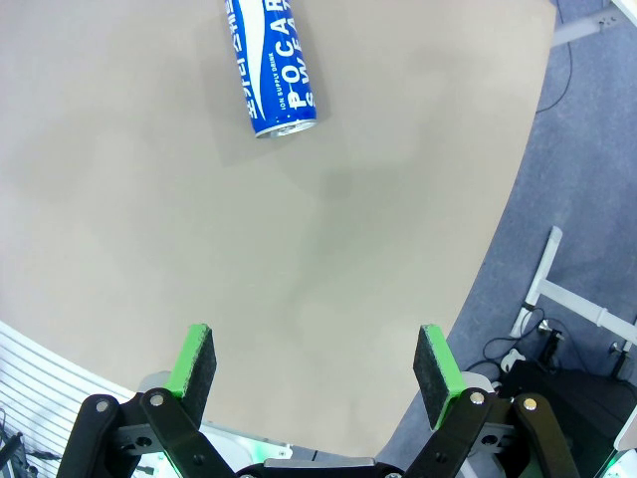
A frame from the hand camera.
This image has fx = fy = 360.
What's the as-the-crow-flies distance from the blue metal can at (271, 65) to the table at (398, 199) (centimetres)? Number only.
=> 16.5
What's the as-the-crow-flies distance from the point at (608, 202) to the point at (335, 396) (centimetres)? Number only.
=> 166.6
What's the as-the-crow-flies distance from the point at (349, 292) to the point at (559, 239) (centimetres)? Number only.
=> 134.1
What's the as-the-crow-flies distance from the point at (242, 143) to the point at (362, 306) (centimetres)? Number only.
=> 18.8
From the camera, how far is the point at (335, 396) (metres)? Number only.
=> 0.364
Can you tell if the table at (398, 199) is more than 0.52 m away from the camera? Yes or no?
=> No.
